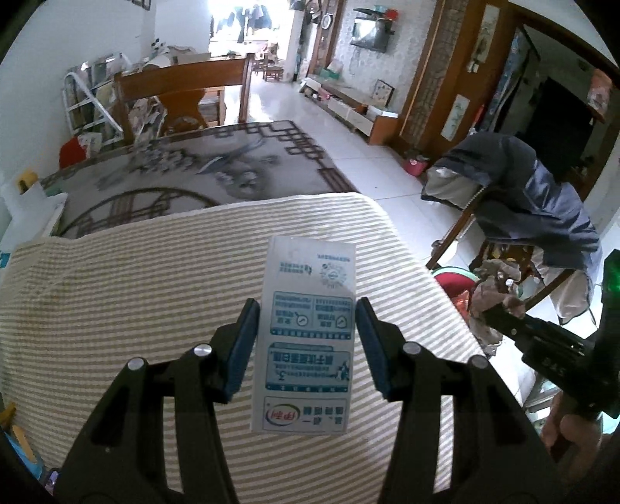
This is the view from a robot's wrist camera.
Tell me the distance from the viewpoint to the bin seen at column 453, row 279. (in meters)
0.494 meters

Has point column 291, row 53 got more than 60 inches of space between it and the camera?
yep

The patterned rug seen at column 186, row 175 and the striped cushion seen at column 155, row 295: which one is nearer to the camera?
the striped cushion

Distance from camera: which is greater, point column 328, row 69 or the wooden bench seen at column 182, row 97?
point column 328, row 69

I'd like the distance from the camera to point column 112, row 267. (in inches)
10.2 inches

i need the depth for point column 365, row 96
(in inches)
104.8 inches

